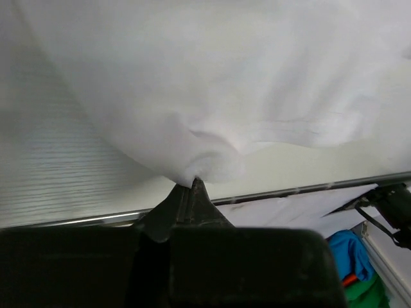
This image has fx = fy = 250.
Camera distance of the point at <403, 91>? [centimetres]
20.0 cm

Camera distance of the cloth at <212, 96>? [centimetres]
12.6 cm

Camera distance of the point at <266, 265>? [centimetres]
3.1 cm

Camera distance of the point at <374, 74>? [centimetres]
16.5 cm

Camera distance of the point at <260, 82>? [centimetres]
13.0 cm

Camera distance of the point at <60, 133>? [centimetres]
11.1 cm

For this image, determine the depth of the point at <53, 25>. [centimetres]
7.8 cm

